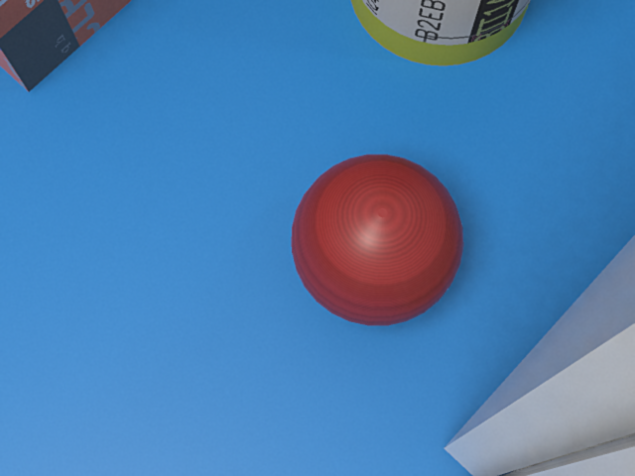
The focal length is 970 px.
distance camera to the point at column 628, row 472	0.135 m
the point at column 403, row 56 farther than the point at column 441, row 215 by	0.062 m
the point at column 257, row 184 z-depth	0.317 m
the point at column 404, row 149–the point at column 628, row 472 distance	0.197 m
